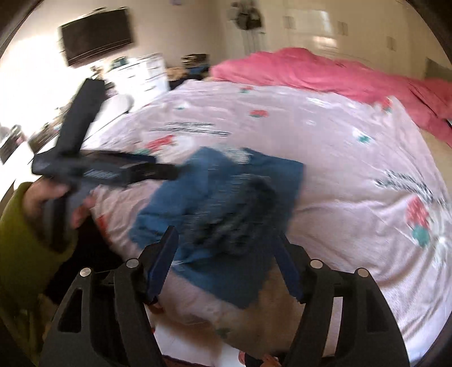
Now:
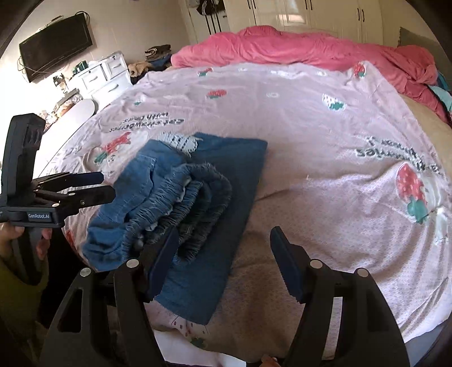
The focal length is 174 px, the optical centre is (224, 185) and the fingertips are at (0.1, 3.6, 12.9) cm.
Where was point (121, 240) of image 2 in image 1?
[177, 230]
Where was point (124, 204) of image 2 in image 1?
[182, 199]
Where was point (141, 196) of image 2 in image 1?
[200, 194]
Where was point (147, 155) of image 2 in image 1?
[204, 160]
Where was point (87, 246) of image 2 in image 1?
[137, 231]
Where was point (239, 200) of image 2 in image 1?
[282, 209]
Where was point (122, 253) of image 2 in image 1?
[179, 240]
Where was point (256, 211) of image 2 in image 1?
[295, 220]
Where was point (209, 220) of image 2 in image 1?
[260, 222]
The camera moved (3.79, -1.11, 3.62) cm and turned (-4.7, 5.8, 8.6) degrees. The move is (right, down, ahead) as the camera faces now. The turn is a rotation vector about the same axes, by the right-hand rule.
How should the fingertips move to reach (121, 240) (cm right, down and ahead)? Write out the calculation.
In image 1: (177, 230)
Lens distortion: too large to triangulate
Estimated depth ≈ 13.6 cm
Right of the camera ≈ -9.7 cm
Down from the camera ≈ 5.2 cm
Offset = (right, down, depth) - fingertips = (-9.7, 5.2, 13.6) - (0.1, 3.6, 12.9) = (-9.8, 1.6, 0.7) cm
Between the fingers? no
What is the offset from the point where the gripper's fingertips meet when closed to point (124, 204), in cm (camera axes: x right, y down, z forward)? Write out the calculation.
In image 1: (182, 199)
Lens distortion: too large to triangulate
Estimated depth ≈ 16.3 cm
Right of the camera ≈ -10.8 cm
Down from the camera ≈ 2.1 cm
Offset = (right, down, depth) - fingertips = (-10.8, 2.1, 16.3) - (0.1, 3.6, 12.9) = (-10.9, -1.5, 3.4) cm
Between the fingers? no
